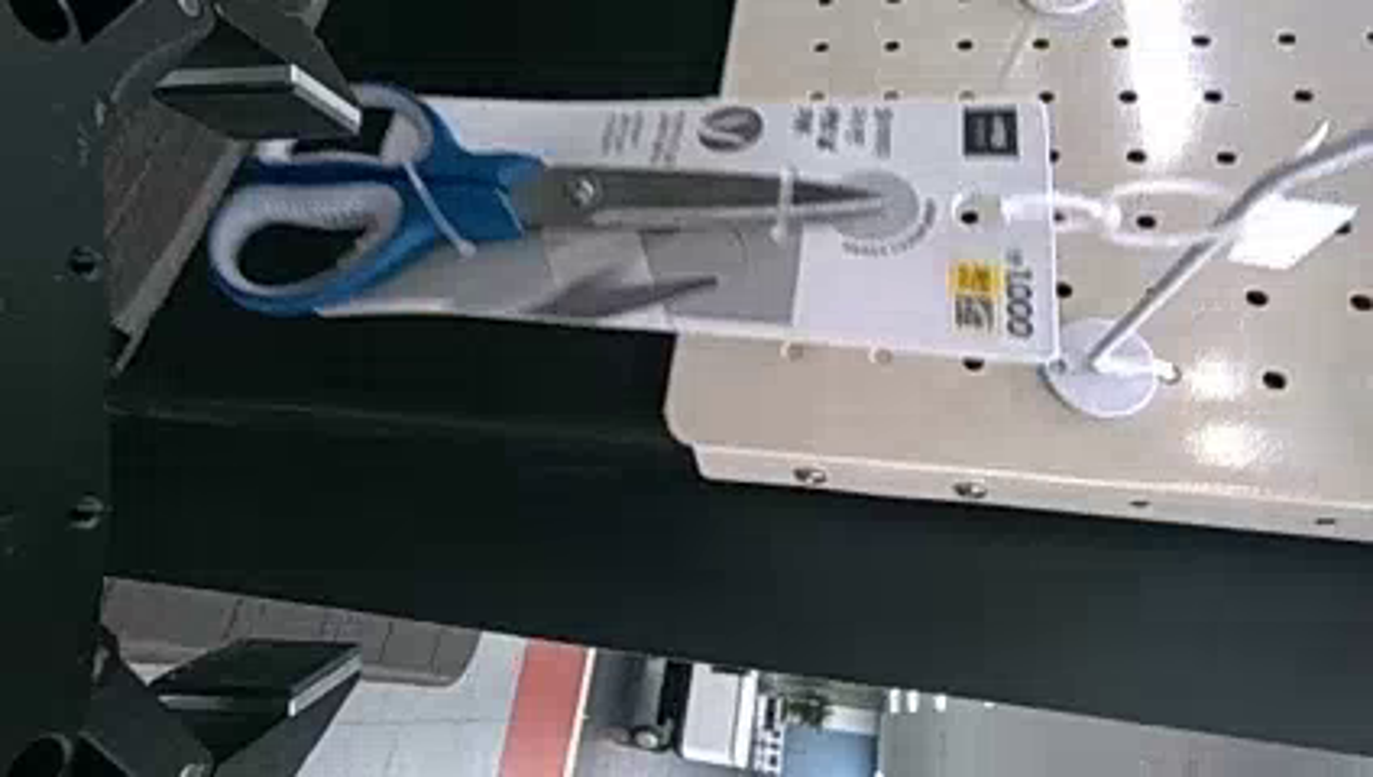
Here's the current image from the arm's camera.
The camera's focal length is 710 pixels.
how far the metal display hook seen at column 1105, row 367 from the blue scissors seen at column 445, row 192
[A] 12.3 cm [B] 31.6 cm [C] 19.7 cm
C
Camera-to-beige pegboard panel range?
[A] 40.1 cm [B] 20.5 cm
B
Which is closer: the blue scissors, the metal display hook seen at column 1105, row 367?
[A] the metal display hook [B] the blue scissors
B
